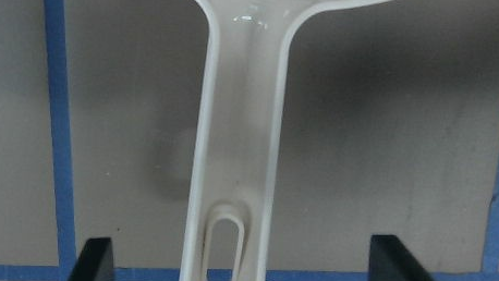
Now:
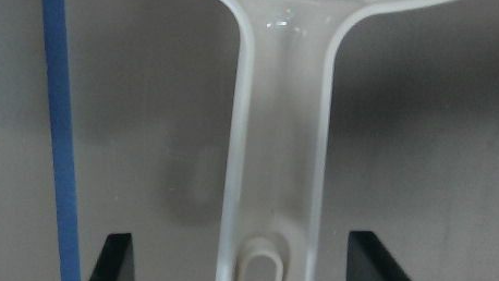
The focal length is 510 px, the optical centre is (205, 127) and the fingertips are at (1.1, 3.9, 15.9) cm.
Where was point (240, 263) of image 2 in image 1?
[207, 225]
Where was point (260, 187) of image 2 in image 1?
[224, 160]
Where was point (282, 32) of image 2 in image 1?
[247, 25]
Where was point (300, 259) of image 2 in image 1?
[258, 223]
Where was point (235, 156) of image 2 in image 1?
[202, 133]
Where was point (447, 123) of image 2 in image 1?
[409, 110]
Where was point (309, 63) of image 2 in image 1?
[268, 53]
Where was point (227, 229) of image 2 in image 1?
[194, 195]
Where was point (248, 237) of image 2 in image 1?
[215, 204]
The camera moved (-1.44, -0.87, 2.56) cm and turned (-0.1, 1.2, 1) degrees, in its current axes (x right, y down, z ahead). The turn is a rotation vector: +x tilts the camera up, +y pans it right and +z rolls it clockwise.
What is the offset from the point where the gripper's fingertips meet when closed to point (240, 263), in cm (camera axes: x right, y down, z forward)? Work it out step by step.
In image 1: (207, 225)
Lens distortion: small
Corrected for the turn = (207, 225) rotated by (0.1, -1.2, -1) degrees = (198, 224)
Disparity in x = 198 - 240 = -42 px
Pixels from centre = 198 - 205 = -7 px
Depth = (focal length × move right - pixels from centre × move ahead) / disparity = (510 × (-1.44) - (-7) × 2.56) / (-42) = (-734.4 - (-17.92)) / (-42) = -716.48 / (-42) = 17.1 cm
Right of the camera = (x - centre x) × depth / focal length = (240 - 205) × 17.1 / 510 = 1.2 cm
Down from the camera = (y - centre y) × depth / focal length = (263 - 127) × 17.1 / 510 = 4.6 cm
From the fingertips = (right, down, depth) - fingertips = (1.2, 4.6, 17.1) - (1.1, 3.9, 15.9) = (0.1, 0.7, 1.2) cm
Between the fingers? maybe
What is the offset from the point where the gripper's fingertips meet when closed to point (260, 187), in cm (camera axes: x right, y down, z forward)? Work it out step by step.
In image 1: (224, 160)
Lens distortion: small
Corrected for the turn = (224, 160) rotated by (0.1, -1.2, -1) degrees = (214, 159)
Disparity in x = 214 - 260 = -46 px
Pixels from centre = 214 - 205 = 9 px
Depth = (focal length × move right - pixels from centre × move ahead) / disparity = (510 × (-1.44) - 9 × 2.56) / (-46) = (-734.4 - 23.04) / (-46) = -757.44 / (-46) = 16.5 cm
Right of the camera = (x - centre x) × depth / focal length = (260 - 205) × 16.5 / 510 = 1.8 cm
Down from the camera = (y - centre y) × depth / focal length = (187 - 127) × 16.5 / 510 = 1.9 cm
From the fingertips = (right, down, depth) - fingertips = (1.8, 1.9, 16.5) - (1.1, 3.9, 15.9) = (0.7, -2.0, 0.6) cm
Between the fingers? maybe
